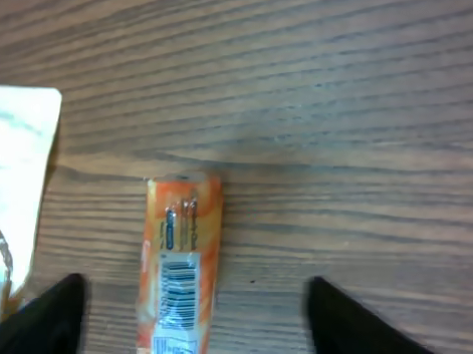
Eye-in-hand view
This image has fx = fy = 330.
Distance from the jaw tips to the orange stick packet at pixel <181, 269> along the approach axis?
21 mm
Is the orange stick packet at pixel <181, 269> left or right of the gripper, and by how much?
left 6 mm
